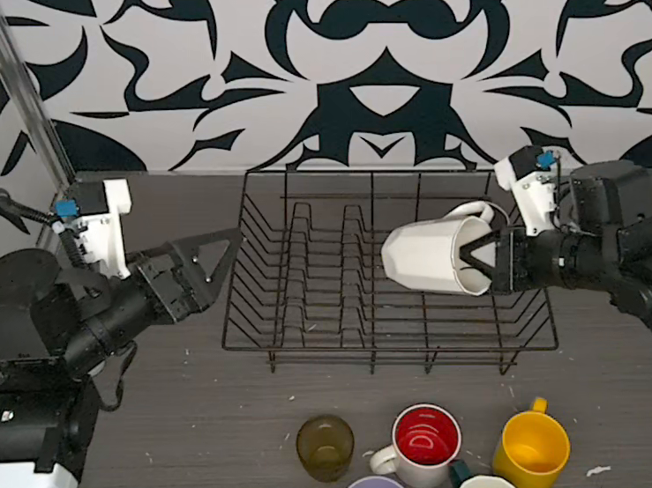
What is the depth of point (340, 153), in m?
1.26
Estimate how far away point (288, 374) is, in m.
0.98
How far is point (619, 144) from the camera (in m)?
1.24
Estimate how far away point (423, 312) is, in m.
1.02
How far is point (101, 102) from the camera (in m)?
1.16
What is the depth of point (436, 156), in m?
1.25
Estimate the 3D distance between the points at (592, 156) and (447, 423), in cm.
65.7
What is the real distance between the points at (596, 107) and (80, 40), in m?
0.87
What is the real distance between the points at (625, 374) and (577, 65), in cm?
50.8
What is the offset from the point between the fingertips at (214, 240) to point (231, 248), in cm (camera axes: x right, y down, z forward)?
2.6, 0.8, -4.9
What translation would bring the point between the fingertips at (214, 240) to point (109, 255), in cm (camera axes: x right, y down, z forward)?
-7.8, 1.4, -7.8
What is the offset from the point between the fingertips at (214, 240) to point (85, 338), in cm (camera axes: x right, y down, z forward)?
-8.6, 8.4, -11.3
